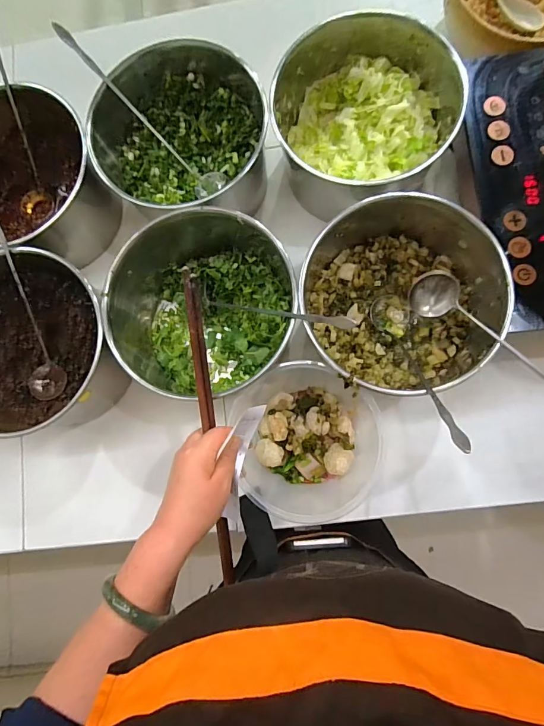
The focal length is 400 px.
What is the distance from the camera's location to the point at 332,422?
0.505m

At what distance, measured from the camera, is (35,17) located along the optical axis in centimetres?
168.6

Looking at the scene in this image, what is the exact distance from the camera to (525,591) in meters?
1.146

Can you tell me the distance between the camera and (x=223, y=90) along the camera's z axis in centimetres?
53.5

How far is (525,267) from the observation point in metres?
0.447

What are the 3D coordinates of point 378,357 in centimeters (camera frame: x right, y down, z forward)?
(13.6, -0.7, 51.5)

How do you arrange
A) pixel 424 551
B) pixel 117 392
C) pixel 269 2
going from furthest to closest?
1. pixel 424 551
2. pixel 269 2
3. pixel 117 392

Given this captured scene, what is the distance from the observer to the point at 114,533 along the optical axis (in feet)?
1.786

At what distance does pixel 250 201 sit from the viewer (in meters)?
0.559

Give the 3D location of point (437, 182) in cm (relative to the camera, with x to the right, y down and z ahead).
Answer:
(23.4, -25.5, 57.1)

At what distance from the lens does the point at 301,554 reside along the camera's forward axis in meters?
0.455

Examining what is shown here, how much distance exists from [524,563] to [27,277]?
139.6 centimetres

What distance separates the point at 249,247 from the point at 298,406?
0.218 m

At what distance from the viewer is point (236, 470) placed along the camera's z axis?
422 mm

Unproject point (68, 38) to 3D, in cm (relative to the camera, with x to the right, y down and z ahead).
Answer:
(-23.5, -37.5, 46.7)

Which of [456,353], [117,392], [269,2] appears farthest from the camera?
[269,2]

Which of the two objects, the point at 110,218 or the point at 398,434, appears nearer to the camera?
the point at 398,434

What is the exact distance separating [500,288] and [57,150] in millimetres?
622

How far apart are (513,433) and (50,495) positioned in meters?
0.625

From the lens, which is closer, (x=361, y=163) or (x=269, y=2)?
(x=361, y=163)

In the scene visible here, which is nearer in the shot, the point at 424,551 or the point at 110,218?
the point at 110,218

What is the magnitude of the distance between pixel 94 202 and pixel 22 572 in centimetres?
133.0

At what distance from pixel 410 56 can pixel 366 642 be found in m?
0.622
